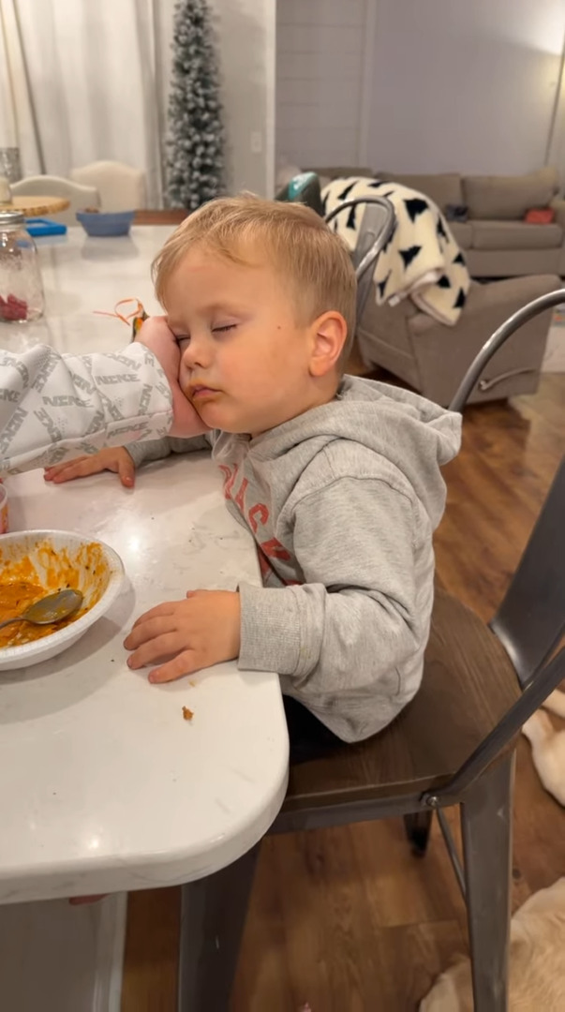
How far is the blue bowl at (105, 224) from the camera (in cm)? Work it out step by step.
Endpoints: (76, 219), (133, 219)
Physical span: about 16.7 cm
Span in the image = 133 - 76 = 57 px
Focal length: about 700 px
Depth = focal length * physical span / span in the image = 700 * 16.7 / 57 = 205.1 cm
